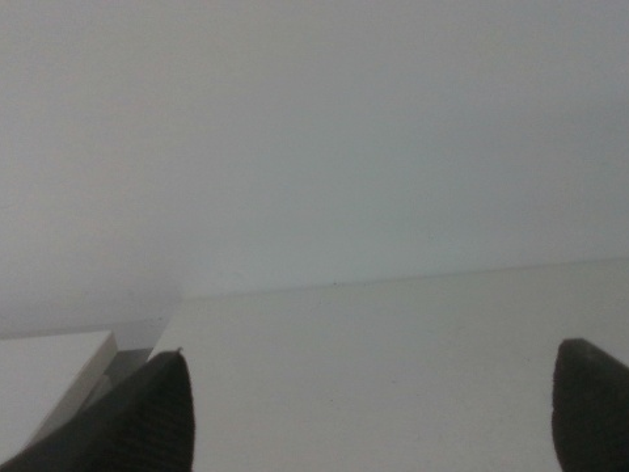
1. How far away does the surface at (x=455, y=96) sit from the point where this was shot?
(a) 35.2 inches
(b) 14.8 inches
(c) 22.8 inches
c
2. Where along the depth axis is the surface at (x=463, y=199), counting from the camera?
(a) 24.3 inches
(b) 12.8 inches
a
3. I want the one farther from the camera, the surface at (x=531, y=303) or the surface at (x=203, y=245).
(a) the surface at (x=531, y=303)
(b) the surface at (x=203, y=245)
b
